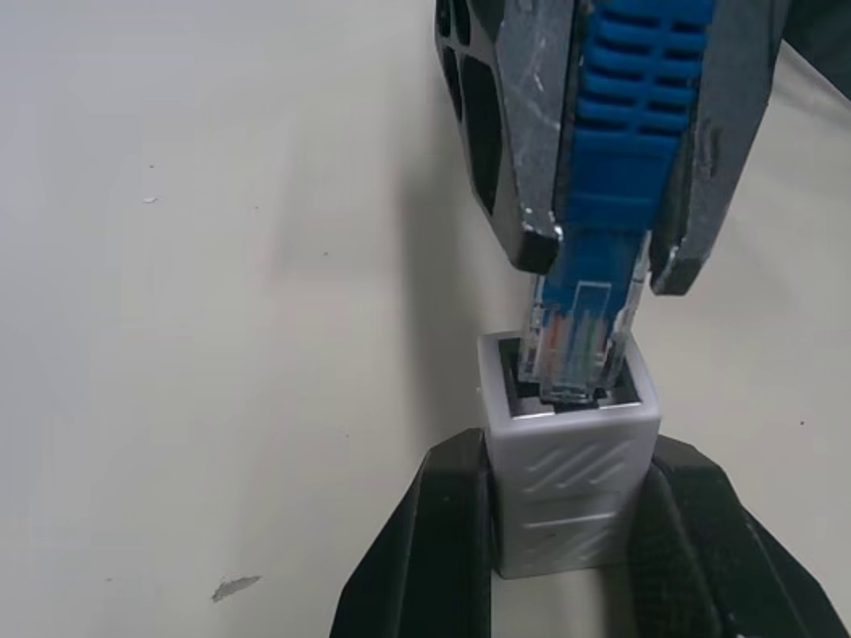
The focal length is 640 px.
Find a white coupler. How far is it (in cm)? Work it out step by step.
Location: (569, 486)
Edges: (488, 457), (655, 438)
Size in pixels = √((655 - 488)² + (457 - 438)²) = 168 px
Real size ≈ 2.1 cm
Depth = focal length · real size / size in pixels = 640 · 2.1 / 168 = 8.0 cm
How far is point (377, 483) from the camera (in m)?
0.109
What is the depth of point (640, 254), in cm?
6.9
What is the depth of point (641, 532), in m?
0.084
